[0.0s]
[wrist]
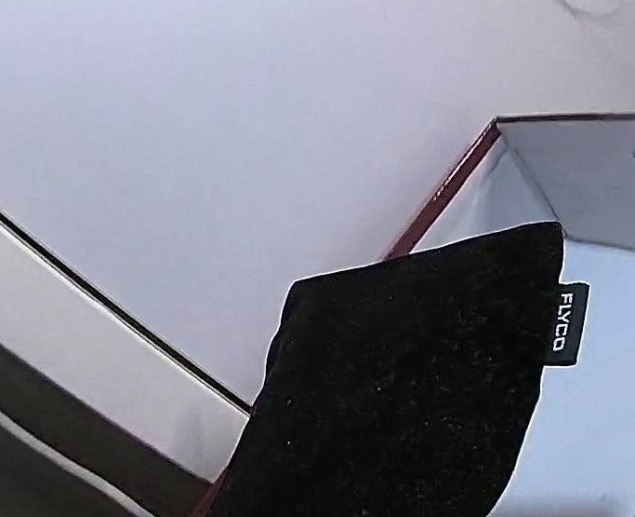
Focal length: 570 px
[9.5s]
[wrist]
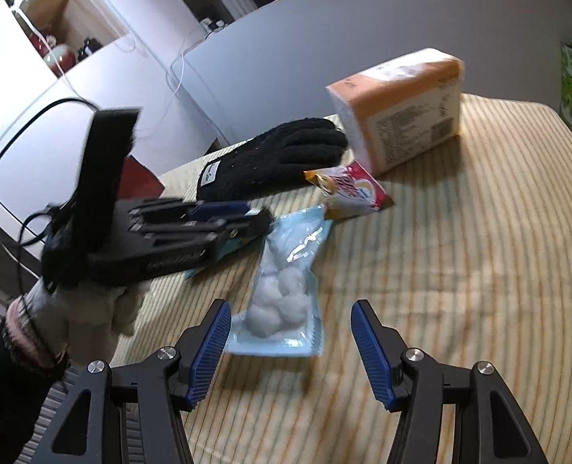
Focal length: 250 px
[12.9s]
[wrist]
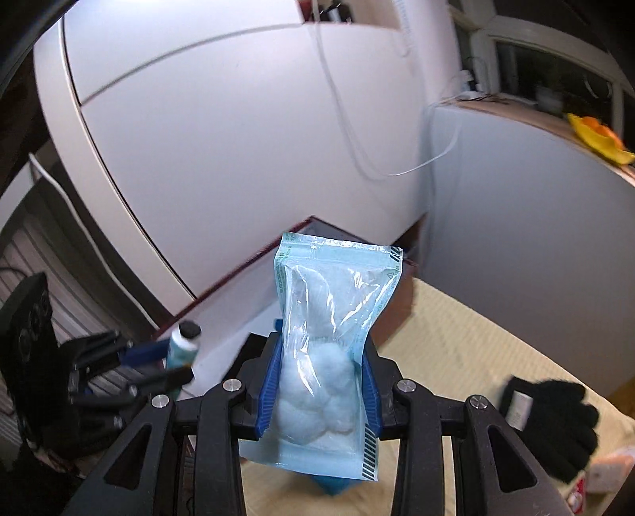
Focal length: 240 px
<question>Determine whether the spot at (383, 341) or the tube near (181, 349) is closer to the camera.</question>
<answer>the tube near (181, 349)</answer>
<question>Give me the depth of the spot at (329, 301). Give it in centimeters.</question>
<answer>11.4 centimetres</answer>
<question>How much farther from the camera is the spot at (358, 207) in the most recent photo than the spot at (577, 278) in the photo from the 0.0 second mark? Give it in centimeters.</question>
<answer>13.0 centimetres</answer>
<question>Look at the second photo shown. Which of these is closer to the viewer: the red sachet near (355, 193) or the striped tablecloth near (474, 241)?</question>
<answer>the striped tablecloth</answer>
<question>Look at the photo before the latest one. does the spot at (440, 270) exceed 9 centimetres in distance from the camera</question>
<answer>yes</answer>
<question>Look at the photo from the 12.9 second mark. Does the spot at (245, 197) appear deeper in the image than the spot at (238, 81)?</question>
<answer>yes</answer>
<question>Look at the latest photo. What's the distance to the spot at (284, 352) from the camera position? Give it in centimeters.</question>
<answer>10.5 centimetres</answer>
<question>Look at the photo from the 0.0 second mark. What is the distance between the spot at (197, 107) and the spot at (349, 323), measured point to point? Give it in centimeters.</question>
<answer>14.9 centimetres</answer>
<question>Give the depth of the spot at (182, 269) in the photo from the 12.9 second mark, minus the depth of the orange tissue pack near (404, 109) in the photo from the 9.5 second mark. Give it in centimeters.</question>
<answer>13.0 centimetres</answer>
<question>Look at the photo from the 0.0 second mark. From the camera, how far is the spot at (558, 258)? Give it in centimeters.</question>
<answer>13.3 centimetres</answer>
